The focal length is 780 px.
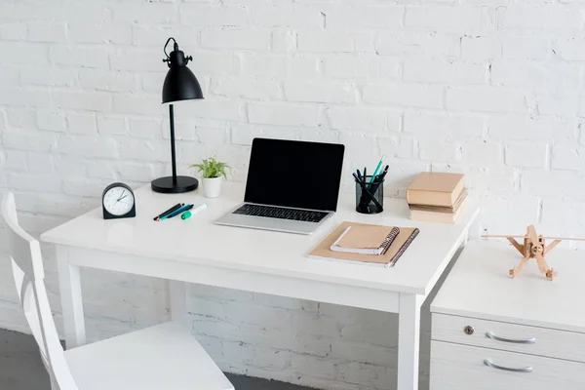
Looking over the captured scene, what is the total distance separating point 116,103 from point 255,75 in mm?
547

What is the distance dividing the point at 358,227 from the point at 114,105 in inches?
42.9

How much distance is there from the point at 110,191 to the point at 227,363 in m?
0.95

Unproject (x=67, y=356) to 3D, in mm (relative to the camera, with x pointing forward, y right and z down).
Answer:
(2055, -593, 426)

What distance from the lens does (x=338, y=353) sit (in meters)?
2.66

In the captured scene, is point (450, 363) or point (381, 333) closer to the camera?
point (450, 363)

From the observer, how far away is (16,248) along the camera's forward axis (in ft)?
5.48

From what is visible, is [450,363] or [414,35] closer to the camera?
[450,363]

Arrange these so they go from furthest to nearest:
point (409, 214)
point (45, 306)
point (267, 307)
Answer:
point (267, 307) → point (409, 214) → point (45, 306)

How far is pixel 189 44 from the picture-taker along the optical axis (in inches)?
99.7

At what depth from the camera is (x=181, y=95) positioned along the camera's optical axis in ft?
7.52

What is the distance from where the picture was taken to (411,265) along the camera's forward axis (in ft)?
6.02

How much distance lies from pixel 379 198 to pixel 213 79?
0.71m

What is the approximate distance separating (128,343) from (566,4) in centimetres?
149

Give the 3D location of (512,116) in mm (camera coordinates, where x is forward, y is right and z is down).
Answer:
(2207, 623, -222)

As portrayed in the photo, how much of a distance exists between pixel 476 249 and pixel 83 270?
1535mm

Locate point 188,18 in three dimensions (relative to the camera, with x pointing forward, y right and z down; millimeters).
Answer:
(2510, -335, -570)

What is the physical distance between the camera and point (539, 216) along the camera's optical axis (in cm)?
227

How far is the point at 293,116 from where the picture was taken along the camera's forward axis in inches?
97.0

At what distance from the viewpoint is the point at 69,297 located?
7.07 feet

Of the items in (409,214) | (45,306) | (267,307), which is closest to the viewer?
(45,306)

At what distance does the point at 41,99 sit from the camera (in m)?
2.81

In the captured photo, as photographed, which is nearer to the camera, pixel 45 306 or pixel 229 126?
pixel 45 306
